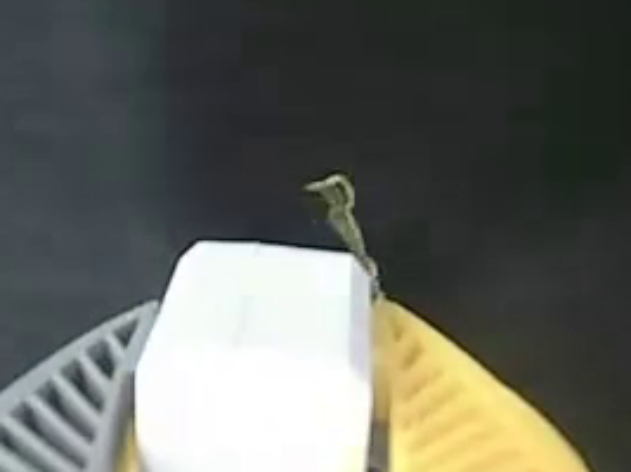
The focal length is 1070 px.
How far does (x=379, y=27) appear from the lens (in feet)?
0.38

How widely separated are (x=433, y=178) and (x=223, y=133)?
0.99 inches

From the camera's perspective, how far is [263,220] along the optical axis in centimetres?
12.9

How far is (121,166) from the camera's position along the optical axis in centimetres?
12.4

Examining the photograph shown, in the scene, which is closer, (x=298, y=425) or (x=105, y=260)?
(x=298, y=425)

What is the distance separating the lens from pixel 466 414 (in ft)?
0.36

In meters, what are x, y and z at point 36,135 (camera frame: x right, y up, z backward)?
(-0.032, 0.012, -0.122)

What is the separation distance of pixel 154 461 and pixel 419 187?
0.04 m

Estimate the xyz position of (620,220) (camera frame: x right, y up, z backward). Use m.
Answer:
(0.036, 0.002, -0.131)

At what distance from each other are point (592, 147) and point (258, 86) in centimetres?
3.9

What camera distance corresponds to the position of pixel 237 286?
0.369ft

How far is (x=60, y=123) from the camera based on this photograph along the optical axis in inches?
4.75

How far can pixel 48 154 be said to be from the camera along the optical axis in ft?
0.40

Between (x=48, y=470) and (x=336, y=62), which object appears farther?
(x=336, y=62)

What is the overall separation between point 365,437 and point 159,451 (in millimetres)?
20

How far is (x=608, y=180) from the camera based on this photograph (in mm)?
128

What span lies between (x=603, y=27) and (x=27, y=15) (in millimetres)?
63

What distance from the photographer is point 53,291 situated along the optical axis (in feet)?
0.44

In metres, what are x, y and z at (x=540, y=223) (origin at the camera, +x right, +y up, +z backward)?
(0.027, 0.002, -0.130)
